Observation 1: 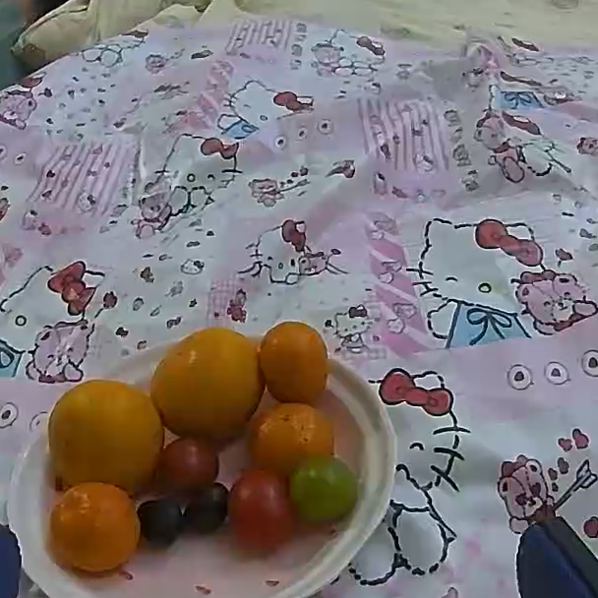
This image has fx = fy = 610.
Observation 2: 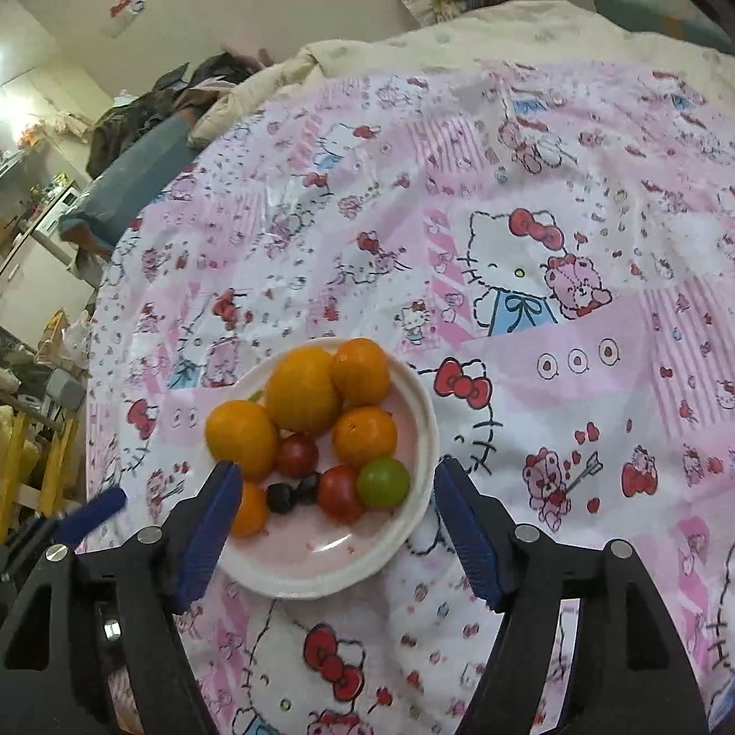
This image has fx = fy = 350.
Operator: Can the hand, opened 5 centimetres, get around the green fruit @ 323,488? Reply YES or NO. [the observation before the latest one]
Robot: YES.
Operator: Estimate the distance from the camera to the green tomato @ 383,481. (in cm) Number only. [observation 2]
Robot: 19.8
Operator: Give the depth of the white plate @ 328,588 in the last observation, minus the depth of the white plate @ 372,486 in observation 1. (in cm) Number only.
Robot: -9.7
